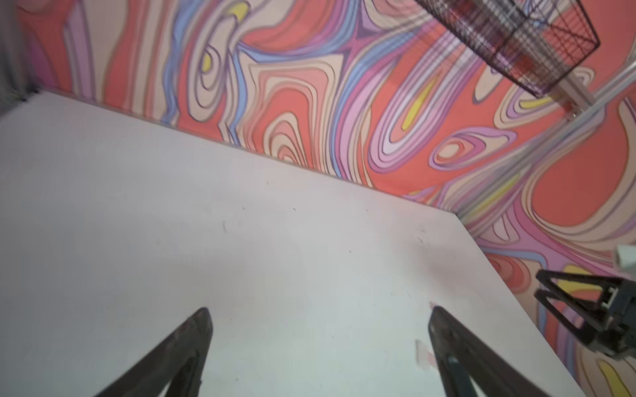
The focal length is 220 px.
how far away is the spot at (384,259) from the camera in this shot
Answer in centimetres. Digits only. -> 48.7
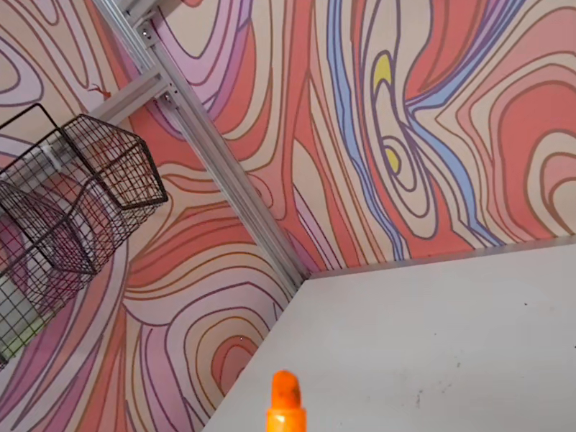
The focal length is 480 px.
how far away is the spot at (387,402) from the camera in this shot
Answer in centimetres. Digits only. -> 48.3
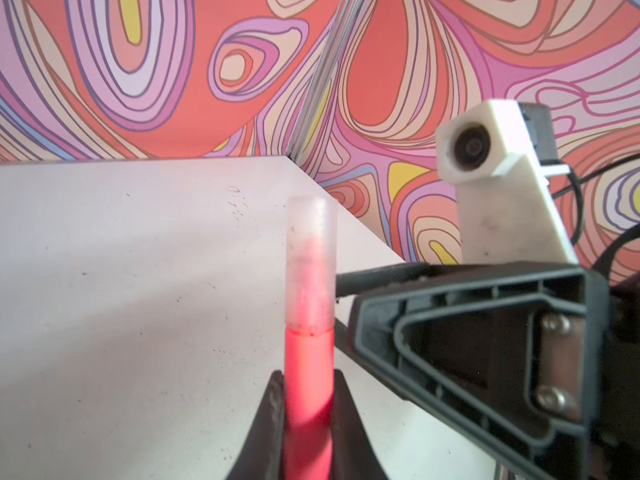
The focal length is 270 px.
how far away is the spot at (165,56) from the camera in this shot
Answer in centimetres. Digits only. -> 44.9
